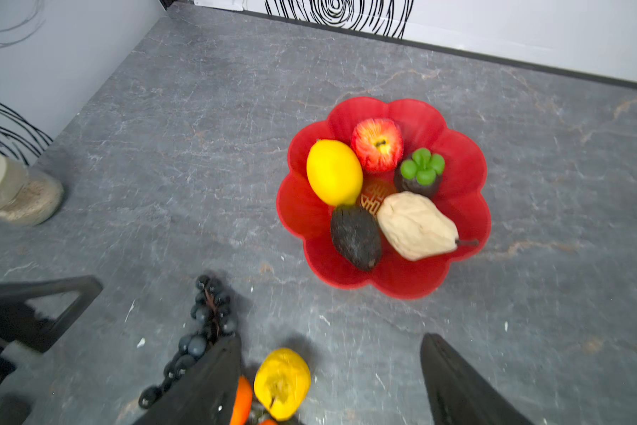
The glossy red flower-shaped bowl at [465, 162] within 10 cm of the fingers' ends? (yes/no) no
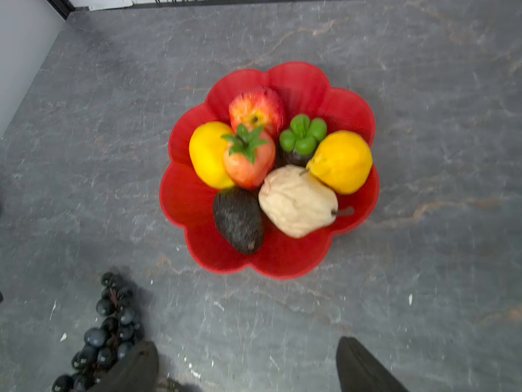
The red flower-shaped fruit bowl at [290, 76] within 70 cm of the fingers' ends? (yes/no) yes
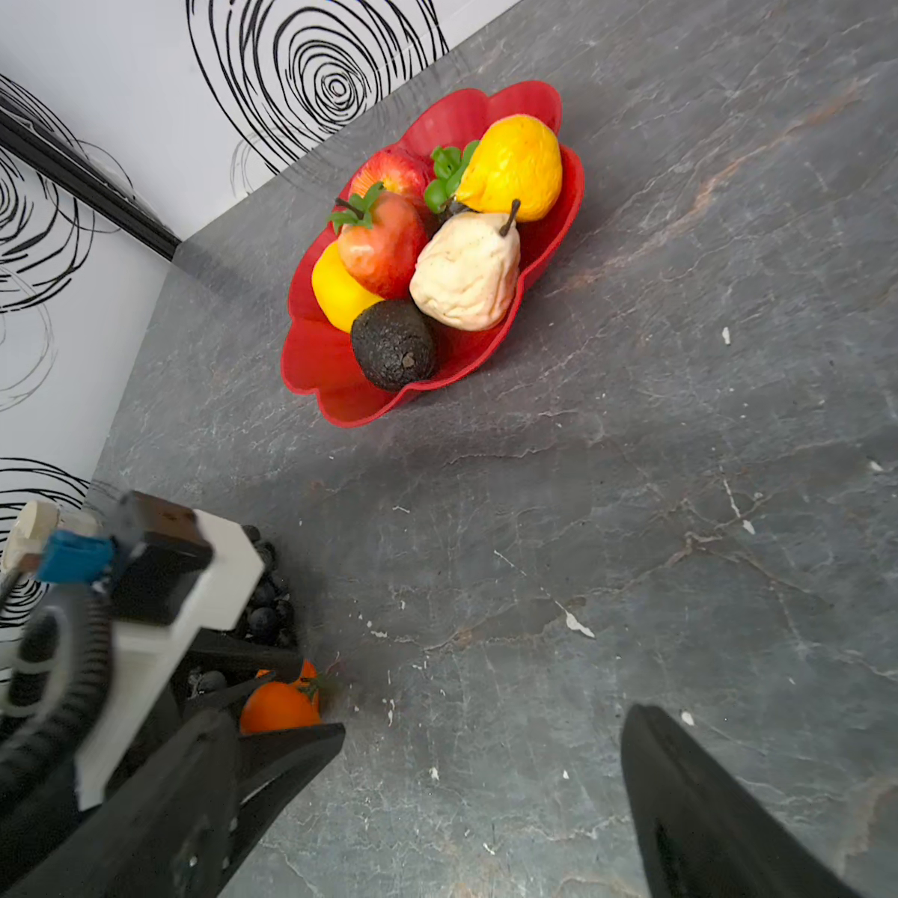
The red flower-shaped fruit bowl at [346, 397] within 61 cm of the fingers' ends? (yes/no) yes
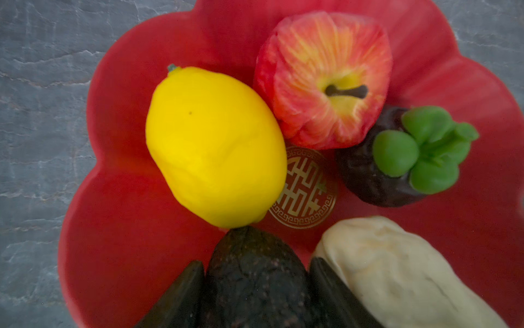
The yellow lemon within 2.5 cm of the fingers' ends? (yes/no) no
